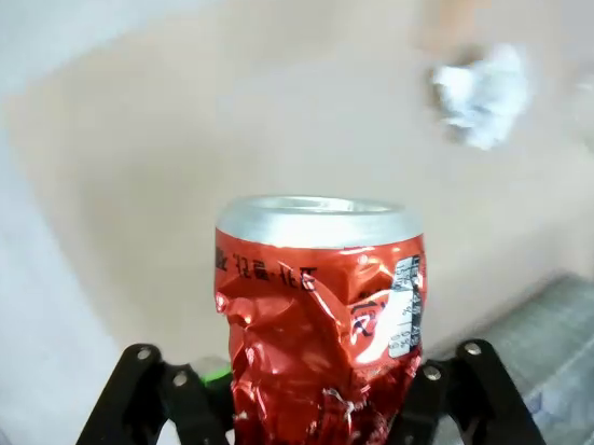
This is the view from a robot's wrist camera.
Do you think the red can at column 317, row 324 or the white paper wad at column 484, row 91 is closer to the camera? Answer: It's the red can.
Please give distance of the red can at column 317, row 324 from the white paper wad at column 484, row 91. No need to be exact. Answer: They're about 7 inches apart.
Could you estimate how far the spot at column 128, row 205 is from the camera? No need to be exact. Answer: 8 inches or so.
Do you think the spot at column 471, row 208 or the spot at column 356, row 3 is closer to the camera? Answer: Closer: the spot at column 356, row 3
How far does the camera sit from the spot at column 243, row 35? No need to be exact. Answer: About 7 inches from the camera.
